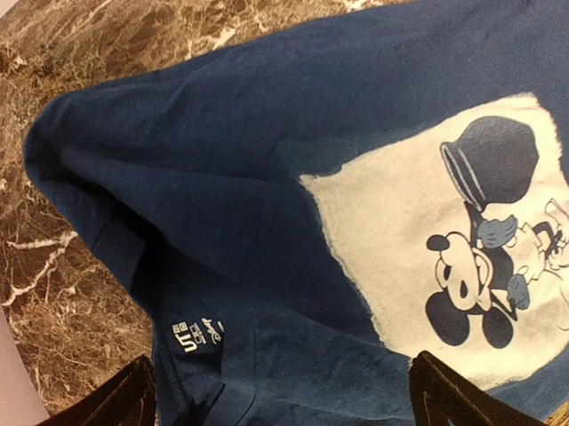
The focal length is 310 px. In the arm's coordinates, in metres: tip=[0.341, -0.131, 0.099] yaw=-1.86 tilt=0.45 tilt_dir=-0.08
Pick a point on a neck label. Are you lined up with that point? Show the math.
Neck label: pixel (191, 333)
Spot straight below the gripper: (295, 315)
Gap right in the image ≈ -0.067 m
Gap up in the image ≈ -0.020 m
Image right, in the arm's axes = (cos(yaw), sin(yaw)) = (cos(-1.86), sin(-1.86)) = (-0.285, -0.958)
Image up, in the arm's axes = (-sin(yaw), cos(yaw)) = (0.958, -0.285)
Move = gap right × image right + gap up × image up = -0.067 × (-0.285, -0.958) + (-0.020) × (0.958, -0.285) = (0.000, 0.070) m
Target = tip + move = (0.341, -0.131) + (0.000, 0.070) = (0.341, -0.061) m
Distance to move = √(0.000² + 0.070²) = 0.070 m
Lined up (within 0.02 m)? 0.070 ≥ 0.02, so no
